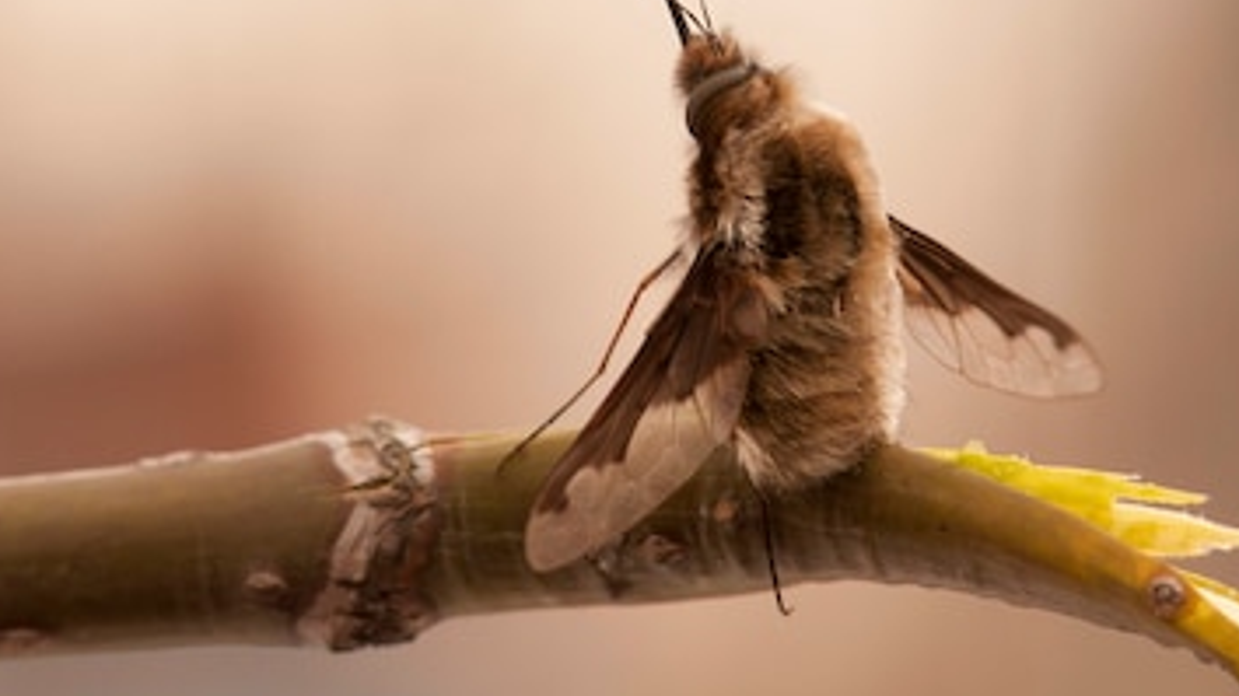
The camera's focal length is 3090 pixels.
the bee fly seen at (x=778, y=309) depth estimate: 7.7 centimeters
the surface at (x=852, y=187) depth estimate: 8.0 centimeters
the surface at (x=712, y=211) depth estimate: 7.9 centimeters
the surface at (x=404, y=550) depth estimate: 7.6 centimeters
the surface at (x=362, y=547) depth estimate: 7.6 centimeters
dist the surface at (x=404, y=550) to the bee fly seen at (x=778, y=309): 1.1 centimeters
